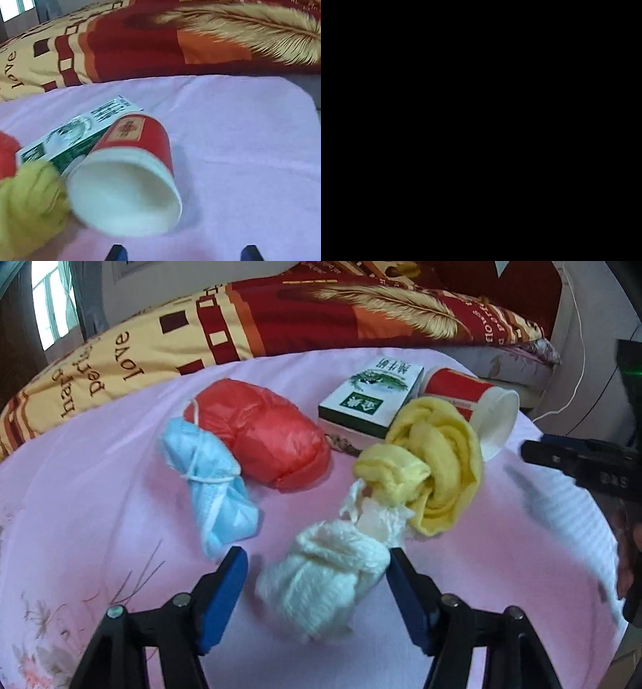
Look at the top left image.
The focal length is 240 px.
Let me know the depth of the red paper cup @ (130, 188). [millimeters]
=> roughly 136 millimeters
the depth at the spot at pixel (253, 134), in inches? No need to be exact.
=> roughly 9 inches
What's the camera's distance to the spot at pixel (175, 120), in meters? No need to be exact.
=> roughly 0.27 meters
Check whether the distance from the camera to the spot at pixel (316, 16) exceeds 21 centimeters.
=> yes
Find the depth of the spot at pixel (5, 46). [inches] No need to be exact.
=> roughly 31 inches
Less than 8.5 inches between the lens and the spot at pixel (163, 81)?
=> no
